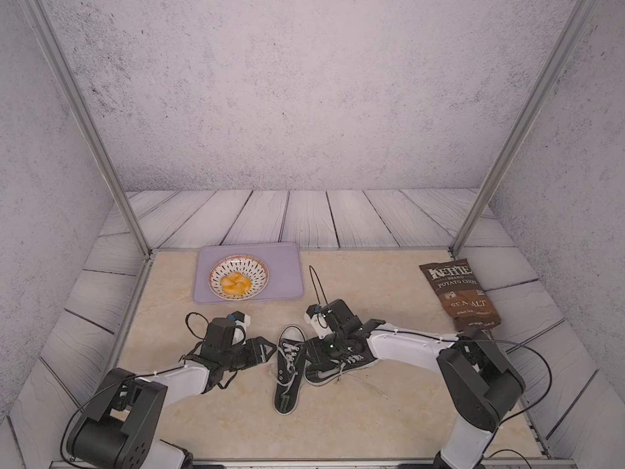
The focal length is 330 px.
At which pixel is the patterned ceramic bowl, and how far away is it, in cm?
(233, 277), 110.6 cm
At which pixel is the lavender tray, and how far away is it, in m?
(256, 270), 1.152 m
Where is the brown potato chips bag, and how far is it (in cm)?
(471, 311), 102.1 cm
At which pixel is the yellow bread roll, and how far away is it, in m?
(233, 284), 1.082 m
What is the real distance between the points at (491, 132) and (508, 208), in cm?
22.9
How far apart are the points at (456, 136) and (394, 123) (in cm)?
18.8
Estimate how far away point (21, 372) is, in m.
0.68
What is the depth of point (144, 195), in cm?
108.9
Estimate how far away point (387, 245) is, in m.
1.27
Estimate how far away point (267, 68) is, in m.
0.82
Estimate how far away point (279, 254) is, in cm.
122.6
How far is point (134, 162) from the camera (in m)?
1.00
